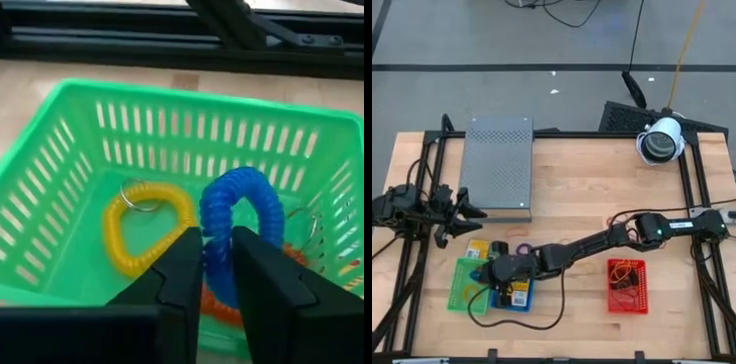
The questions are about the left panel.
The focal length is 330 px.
Input: How far off are the gripper fingertips from the green basket at (52,197) in cm?
Output: ~9 cm.
